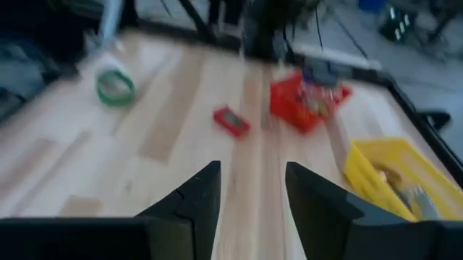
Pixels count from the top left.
Compute the real length of the red block at column 231, row 120. about 6.7 centimeters
